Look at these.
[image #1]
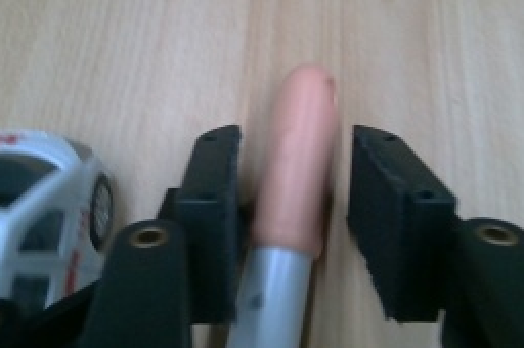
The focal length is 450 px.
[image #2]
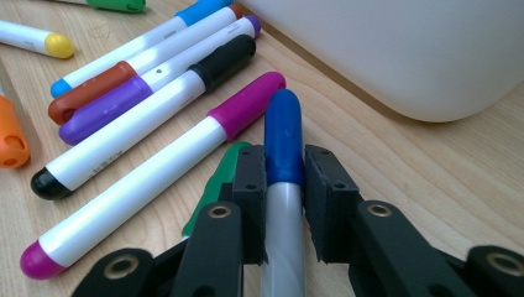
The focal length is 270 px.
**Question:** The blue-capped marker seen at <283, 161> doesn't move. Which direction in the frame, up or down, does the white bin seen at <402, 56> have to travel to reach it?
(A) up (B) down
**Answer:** (B)

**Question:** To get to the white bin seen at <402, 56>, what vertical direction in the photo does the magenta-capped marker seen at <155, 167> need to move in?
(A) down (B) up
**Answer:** (B)

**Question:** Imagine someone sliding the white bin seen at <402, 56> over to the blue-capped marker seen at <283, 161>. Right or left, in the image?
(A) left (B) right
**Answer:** (A)

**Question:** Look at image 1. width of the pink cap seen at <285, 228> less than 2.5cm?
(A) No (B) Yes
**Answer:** (B)

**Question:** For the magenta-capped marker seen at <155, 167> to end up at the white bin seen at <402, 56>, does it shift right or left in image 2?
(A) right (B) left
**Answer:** (A)

